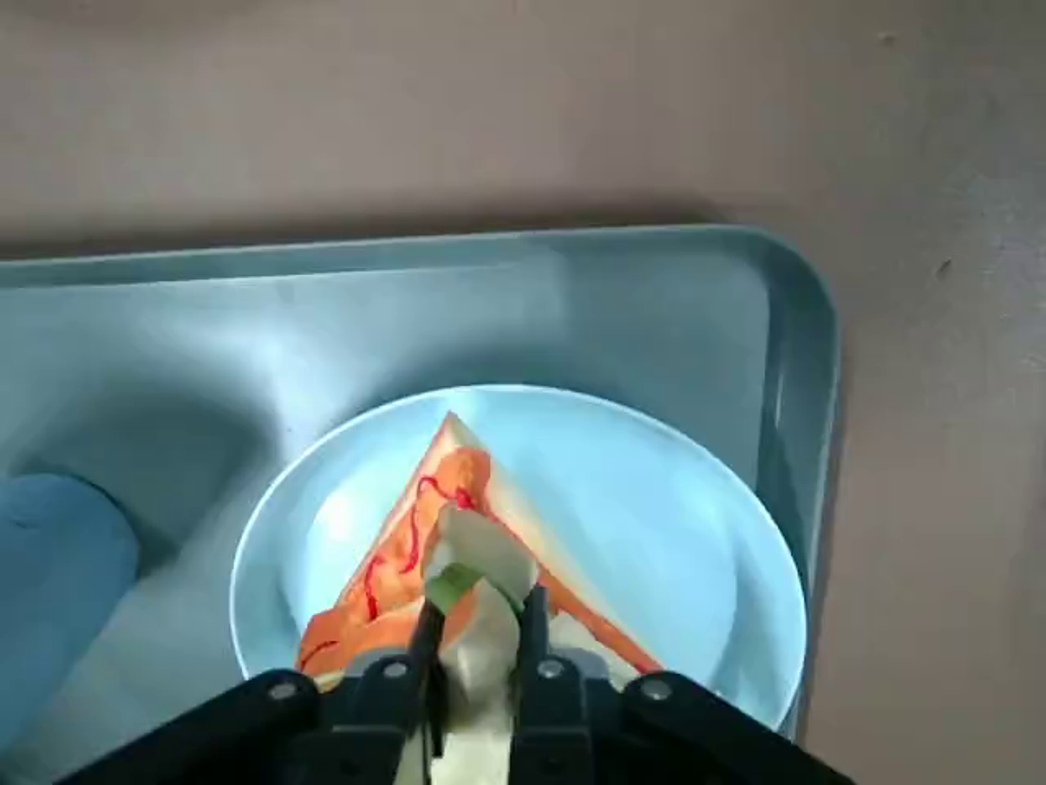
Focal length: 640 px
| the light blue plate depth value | 8.1 inches |
